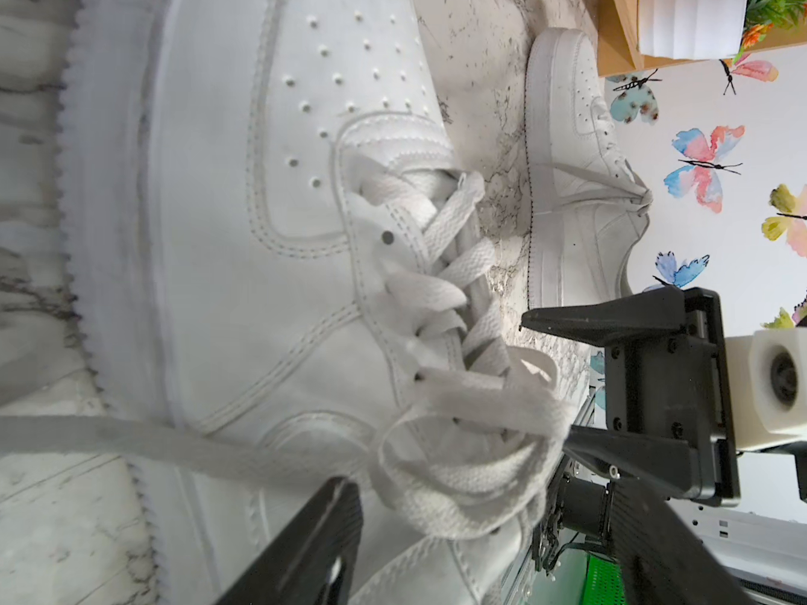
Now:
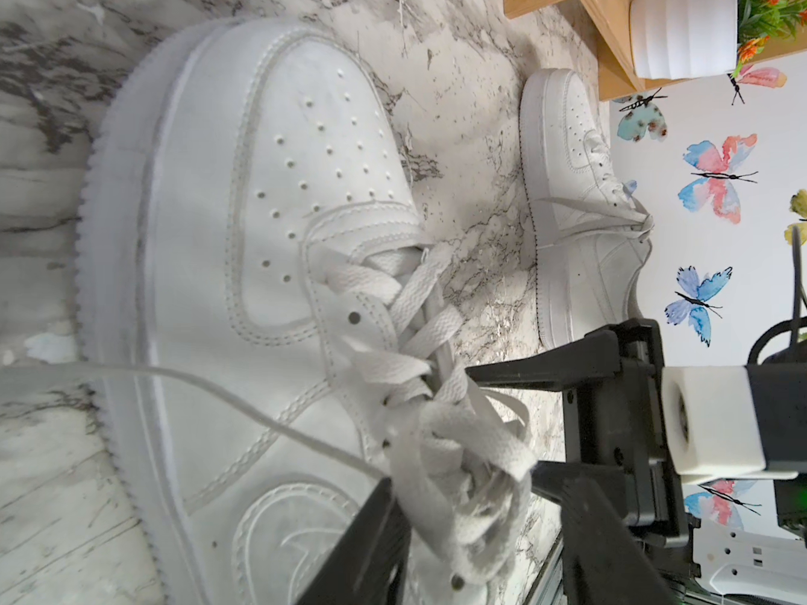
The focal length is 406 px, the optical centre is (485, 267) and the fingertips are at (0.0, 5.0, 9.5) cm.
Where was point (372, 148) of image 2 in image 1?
[409, 55]
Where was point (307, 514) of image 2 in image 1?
[331, 448]
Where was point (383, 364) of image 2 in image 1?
[424, 288]
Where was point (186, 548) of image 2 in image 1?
[185, 481]
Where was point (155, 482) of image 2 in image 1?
[152, 404]
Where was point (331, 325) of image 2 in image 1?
[363, 241]
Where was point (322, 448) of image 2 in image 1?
[348, 377]
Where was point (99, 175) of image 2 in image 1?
[91, 34]
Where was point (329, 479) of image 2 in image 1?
[356, 411]
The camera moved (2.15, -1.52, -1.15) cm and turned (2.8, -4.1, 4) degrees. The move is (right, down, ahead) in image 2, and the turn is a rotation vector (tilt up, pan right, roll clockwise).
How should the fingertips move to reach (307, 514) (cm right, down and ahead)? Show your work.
Match in image 1: (331, 448)
Lens distortion: small
Without the rotation = (331, 448) rotated by (-2.8, 4.1, -4) degrees = (374, 477)
Disparity in x = 374 - 307 = 67 px
Pixels from centre = 374 - 485 = -111 px
Depth = (focal length × move right - pixels from centre × move ahead) / disparity = (406 × 2.15 - (-111) × (-1.15)) / 67 = (872.9 - 127.65) / 67 = 745.25 / 67 = 11.1 cm
Right of the camera ≈ -4.9 cm
Down from the camera ≈ 6.3 cm
From the fingertips = (right, down, depth) - fingertips = (-4.9, 6.3, 11.1) - (0.0, 5.0, 9.5) = (-4.9, 1.3, 1.6) cm
Is that point where the fingertips would close? no
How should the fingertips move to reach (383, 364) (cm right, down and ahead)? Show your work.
Match in image 1: (424, 288)
Lens distortion: small
Without the rotation = (424, 288) rotated by (-2.8, 4.1, -4) degrees = (456, 311)
Disparity in x = 456 - 383 = 73 px
Pixels from centre = 456 - 485 = -29 px
Depth = (focal length × move right - pixels from centre × move ahead) / disparity = (406 × 2.15 - (-29) × (-1.15)) / 73 = (872.9 - 33.35) / 73 = 839.55 / 73 = 11.5 cm
Right of the camera = (x - centre x) × depth / focal length = (383 - 485) × 11.5 / 406 = -2.9 cm
Down from the camera = (y - centre y) × depth / focal length = (364 - 267) × 11.5 / 406 = 2.7 cm
From the fingertips = (right, down, depth) - fingertips = (-2.9, 2.7, 11.5) - (0.0, 5.0, 9.5) = (-2.9, -2.3, 2.0) cm
Is that point where the fingertips would close? no
